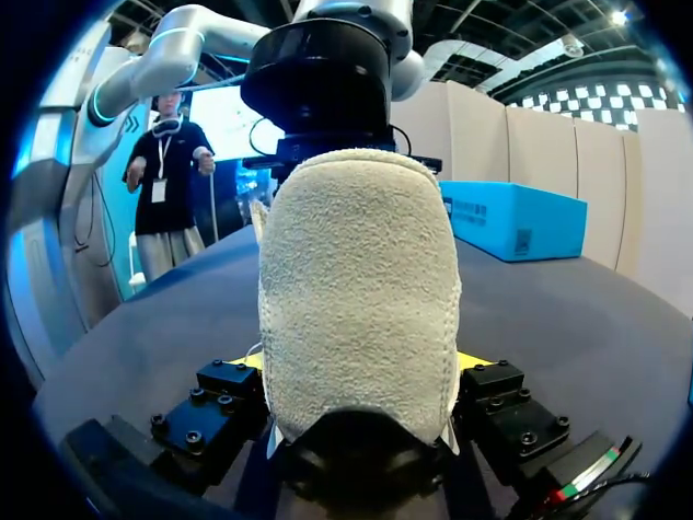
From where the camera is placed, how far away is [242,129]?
1450 mm

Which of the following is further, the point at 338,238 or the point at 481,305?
the point at 481,305

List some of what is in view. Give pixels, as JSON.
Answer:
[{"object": "white mesh shoe", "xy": [358, 280]}]

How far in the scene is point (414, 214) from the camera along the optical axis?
0.067 meters

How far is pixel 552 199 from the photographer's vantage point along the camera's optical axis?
0.303 metres

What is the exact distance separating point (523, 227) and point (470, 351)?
30.9 centimetres

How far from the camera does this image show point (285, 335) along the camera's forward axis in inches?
2.57

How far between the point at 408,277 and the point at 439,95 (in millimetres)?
2072

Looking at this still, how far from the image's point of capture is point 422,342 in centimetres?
6.0

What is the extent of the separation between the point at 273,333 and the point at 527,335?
0.210 metres

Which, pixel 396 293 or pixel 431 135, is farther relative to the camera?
pixel 431 135

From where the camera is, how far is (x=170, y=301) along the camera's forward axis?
243mm

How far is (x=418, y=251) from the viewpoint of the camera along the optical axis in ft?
0.216

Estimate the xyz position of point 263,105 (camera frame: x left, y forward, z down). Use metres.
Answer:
(0.043, 0.092, -0.078)

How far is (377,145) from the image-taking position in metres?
0.130

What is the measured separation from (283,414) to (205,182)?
1.910 metres

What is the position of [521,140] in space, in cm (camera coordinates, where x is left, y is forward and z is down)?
(-164.5, 150.6, -117.0)
